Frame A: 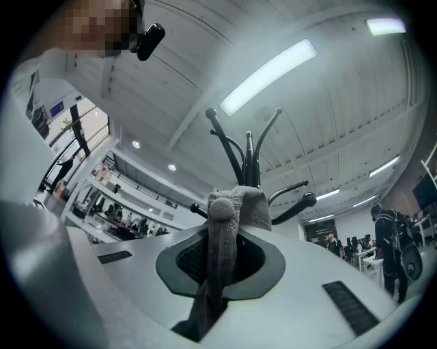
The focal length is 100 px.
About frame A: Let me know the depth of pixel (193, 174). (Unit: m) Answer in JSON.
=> {"answer_m": 2.23}
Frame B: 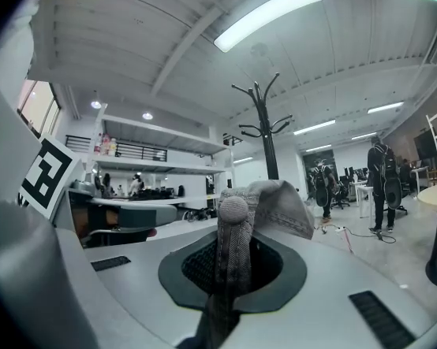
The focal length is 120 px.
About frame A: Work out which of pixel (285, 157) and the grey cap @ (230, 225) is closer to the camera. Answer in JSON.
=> {"answer": "grey cap @ (230, 225)"}
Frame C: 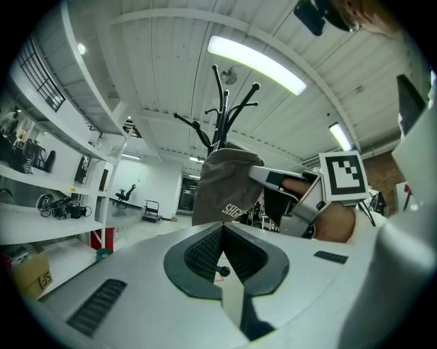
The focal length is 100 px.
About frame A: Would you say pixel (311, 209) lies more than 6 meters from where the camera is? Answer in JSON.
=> {"answer": false}
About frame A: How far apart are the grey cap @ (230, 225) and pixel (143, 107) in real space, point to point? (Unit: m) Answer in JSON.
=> {"answer_m": 2.30}
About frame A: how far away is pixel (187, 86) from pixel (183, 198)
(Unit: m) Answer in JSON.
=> {"answer_m": 1.62}
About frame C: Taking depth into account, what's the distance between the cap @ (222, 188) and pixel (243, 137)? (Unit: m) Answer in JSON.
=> {"answer_m": 2.44}
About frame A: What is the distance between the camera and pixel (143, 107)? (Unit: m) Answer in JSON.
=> {"answer_m": 1.39}
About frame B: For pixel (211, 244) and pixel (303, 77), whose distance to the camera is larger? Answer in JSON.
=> {"answer": "pixel (303, 77)"}
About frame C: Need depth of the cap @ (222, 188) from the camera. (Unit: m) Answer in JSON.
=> {"answer_m": 0.21}
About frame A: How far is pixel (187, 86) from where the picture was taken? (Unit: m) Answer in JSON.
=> {"answer_m": 1.12}
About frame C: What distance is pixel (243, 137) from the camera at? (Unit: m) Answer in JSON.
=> {"answer_m": 2.40}
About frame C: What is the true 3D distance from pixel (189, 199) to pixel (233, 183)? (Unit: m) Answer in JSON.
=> {"answer_m": 4.96}
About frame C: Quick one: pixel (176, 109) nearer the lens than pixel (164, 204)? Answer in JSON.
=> {"answer": true}
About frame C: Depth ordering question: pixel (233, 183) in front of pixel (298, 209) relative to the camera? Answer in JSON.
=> {"answer": false}
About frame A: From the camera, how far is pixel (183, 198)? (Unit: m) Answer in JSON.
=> {"answer_m": 1.45}
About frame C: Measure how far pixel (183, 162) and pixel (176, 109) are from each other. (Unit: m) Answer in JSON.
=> {"answer_m": 2.78}
